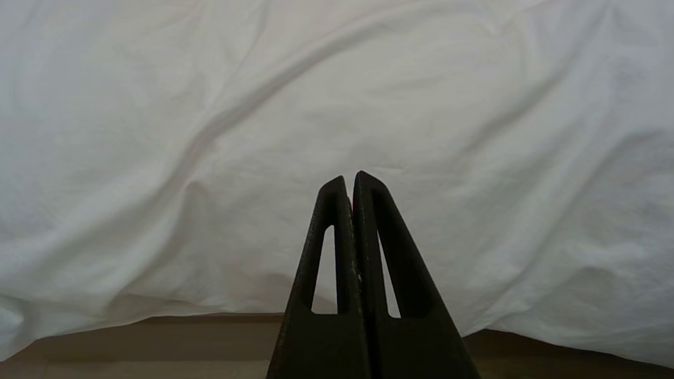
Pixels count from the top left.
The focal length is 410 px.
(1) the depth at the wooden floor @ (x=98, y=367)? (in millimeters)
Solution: Approximately 725 millimeters.
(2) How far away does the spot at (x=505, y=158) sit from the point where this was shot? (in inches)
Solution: Approximately 11.8 inches.
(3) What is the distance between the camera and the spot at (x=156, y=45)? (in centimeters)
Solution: Approximately 31.0 centimeters.
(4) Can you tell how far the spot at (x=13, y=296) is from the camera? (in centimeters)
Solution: Approximately 31.3 centimeters.
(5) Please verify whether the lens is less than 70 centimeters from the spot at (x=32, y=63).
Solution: Yes.
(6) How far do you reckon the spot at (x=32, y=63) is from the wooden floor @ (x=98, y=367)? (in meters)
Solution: Approximately 0.630 meters.
